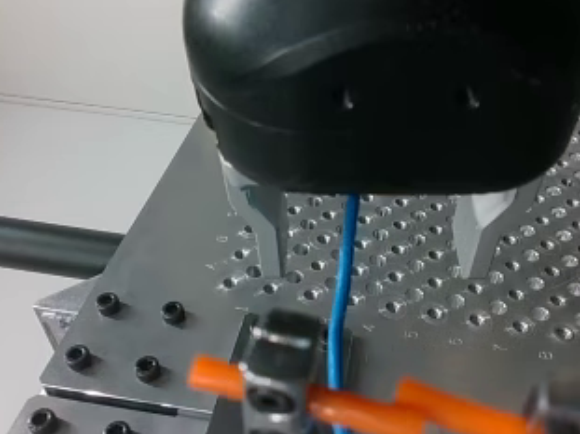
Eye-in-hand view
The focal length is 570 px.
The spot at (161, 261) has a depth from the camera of 28.9 centimeters.
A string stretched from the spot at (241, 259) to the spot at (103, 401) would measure 9.2 centimeters.
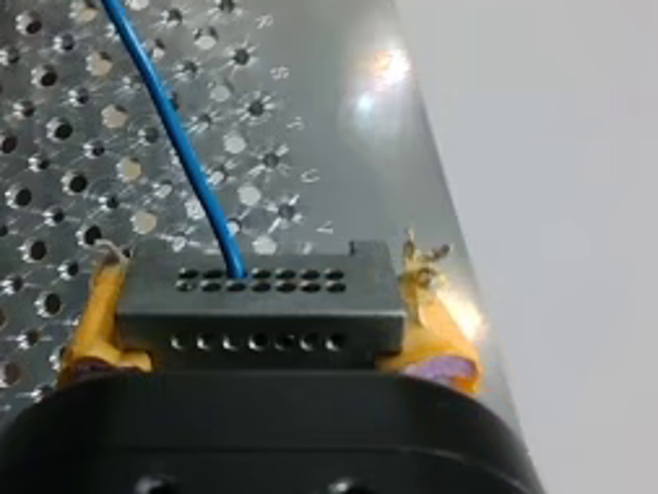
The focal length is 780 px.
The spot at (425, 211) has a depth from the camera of 29.2 centimeters.
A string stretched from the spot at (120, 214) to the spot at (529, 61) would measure 16.6 centimeters.
